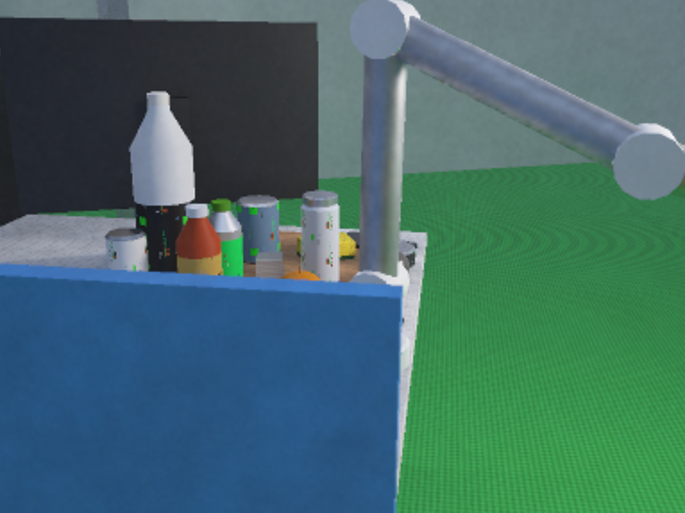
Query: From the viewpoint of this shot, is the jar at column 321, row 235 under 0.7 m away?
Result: no
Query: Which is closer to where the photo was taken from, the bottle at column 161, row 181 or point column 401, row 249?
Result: the bottle at column 161, row 181
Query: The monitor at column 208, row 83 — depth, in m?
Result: 1.27 m
